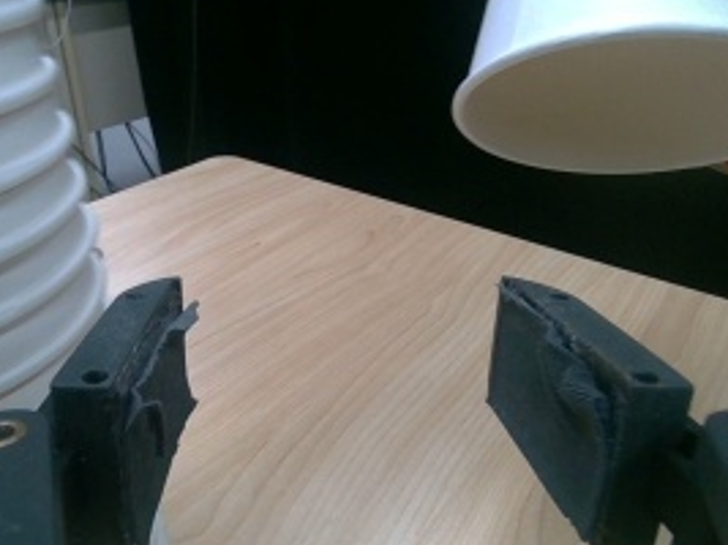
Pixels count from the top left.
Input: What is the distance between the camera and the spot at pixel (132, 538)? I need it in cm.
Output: around 7.2 cm
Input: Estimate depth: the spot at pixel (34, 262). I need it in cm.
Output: around 11.8 cm
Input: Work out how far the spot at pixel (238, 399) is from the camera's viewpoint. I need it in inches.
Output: around 12.5 in
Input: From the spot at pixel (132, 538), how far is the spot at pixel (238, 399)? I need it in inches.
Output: around 9.8 in
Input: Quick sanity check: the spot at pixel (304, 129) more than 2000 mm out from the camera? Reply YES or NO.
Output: NO
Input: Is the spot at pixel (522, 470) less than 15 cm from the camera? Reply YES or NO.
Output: NO
